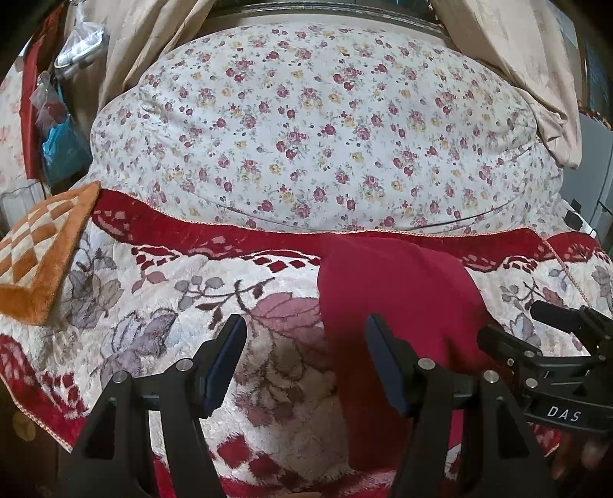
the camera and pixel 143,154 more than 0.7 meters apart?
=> nope
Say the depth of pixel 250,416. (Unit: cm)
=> It's roughly 17.7 centimeters from the lens.
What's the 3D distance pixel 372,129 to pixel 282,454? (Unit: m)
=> About 0.566 meters apart.
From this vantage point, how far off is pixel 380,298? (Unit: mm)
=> Roughly 216 millimeters from the viewpoint.
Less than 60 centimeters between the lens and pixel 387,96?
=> yep
